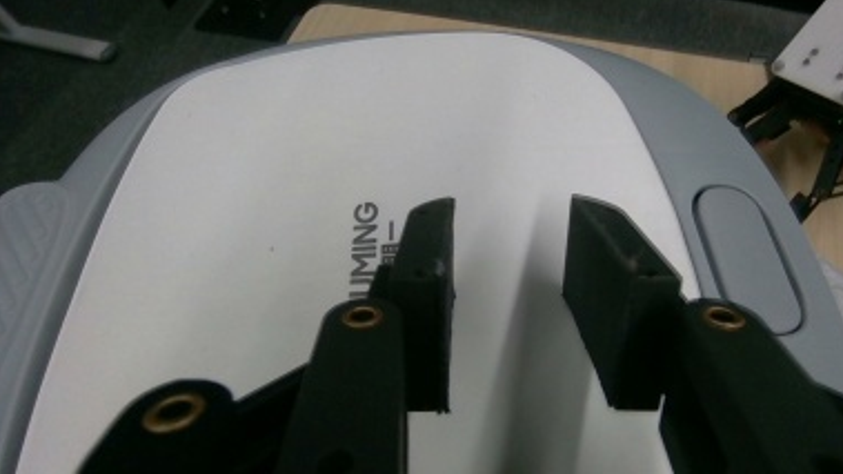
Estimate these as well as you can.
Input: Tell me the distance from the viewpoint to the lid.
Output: ~5.4 inches
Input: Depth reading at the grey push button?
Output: ~4.7 inches
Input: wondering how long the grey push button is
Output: ~1.5 inches
